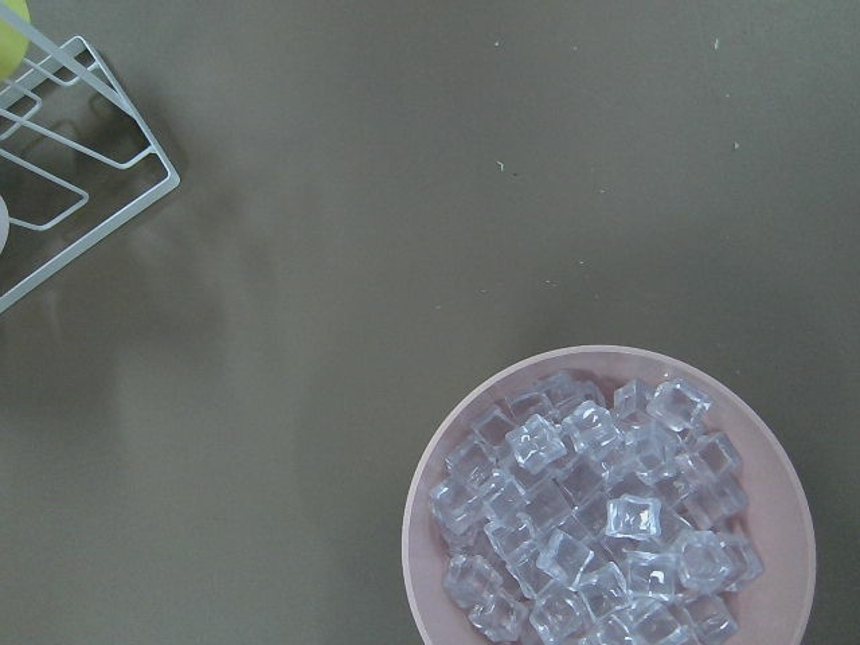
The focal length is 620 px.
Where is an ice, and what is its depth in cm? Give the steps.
Location: (632, 516)
Edge pixels: (608, 515), (659, 518)
Size in the image = √((659 − 608)² + (518 − 515)²) = 51 px
Real size ≈ 2.7 cm
Depth = focal length × real size / size in the image = 620 × 2.7 / 51 = 32.8 cm
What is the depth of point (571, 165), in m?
0.418
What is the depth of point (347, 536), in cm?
40.9
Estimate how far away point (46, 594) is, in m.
0.421
